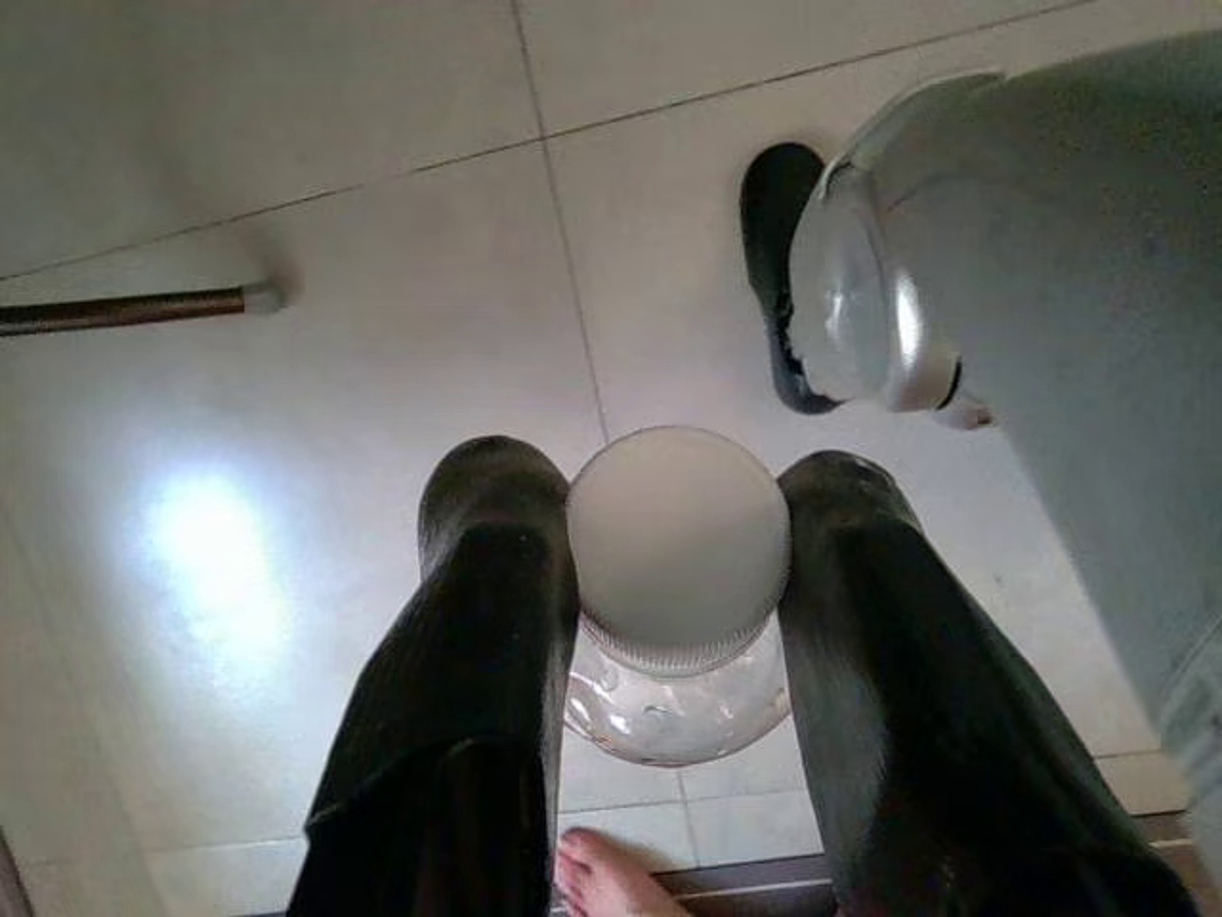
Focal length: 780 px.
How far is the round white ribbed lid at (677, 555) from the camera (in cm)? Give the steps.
Actual size ≈ 2.8 cm
Endpoints: (677, 428), (677, 673)
Size in pixels = 673 - 428 = 245 px
Distance from the camera = focal length * actual size / size in pixels = 780 * 2.8 / 245 = 8.9 cm
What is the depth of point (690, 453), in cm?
9.0
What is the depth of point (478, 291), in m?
0.624
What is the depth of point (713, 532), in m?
0.087
